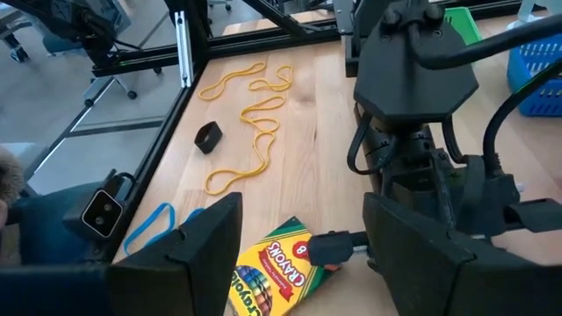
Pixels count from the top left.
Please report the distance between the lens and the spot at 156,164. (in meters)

0.427 m

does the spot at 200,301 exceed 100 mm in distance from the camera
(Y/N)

N

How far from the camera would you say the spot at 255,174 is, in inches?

14.6 in

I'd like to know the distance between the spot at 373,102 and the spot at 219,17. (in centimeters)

359.3 cm

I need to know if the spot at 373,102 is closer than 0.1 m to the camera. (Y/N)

N

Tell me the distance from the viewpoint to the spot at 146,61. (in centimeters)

65.7 cm

